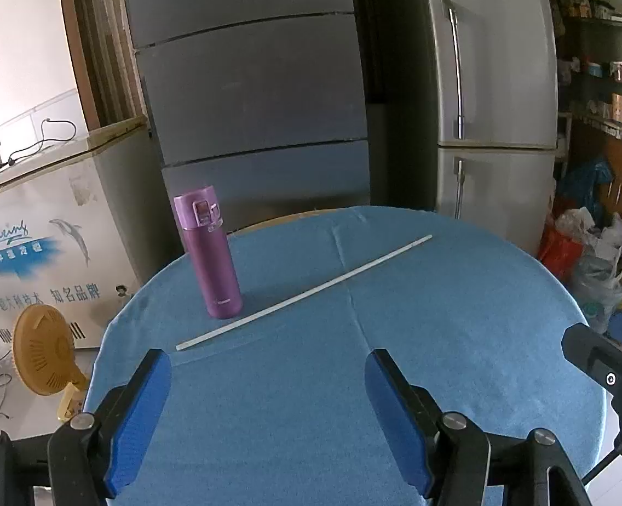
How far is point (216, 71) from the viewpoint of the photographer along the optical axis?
2.388 feet

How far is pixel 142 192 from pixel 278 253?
0.782 meters

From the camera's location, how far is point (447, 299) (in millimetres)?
545

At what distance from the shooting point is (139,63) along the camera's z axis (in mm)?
683

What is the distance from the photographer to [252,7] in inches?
25.65

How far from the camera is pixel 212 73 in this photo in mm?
729

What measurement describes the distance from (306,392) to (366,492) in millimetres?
158

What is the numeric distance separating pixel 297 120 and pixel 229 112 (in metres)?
0.177

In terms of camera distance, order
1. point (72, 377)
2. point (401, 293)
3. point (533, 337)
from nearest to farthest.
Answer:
point (533, 337) → point (401, 293) → point (72, 377)

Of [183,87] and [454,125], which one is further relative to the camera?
[454,125]

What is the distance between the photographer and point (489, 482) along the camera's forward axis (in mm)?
67

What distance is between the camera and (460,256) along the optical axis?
2.131ft

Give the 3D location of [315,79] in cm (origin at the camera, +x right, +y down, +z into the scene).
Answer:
(2.3, -43.7, 76.8)

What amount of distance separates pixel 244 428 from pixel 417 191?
3.492ft

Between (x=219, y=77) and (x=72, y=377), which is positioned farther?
(x=72, y=377)

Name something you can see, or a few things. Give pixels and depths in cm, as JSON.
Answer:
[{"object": "blue table", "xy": [457, 329], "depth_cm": 48.2}, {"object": "white stick", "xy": [347, 275], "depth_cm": 62.5}]

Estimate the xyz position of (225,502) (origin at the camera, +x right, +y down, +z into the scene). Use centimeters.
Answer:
(-8.3, 26.9, 28.0)

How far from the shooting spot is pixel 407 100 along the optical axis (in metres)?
1.129
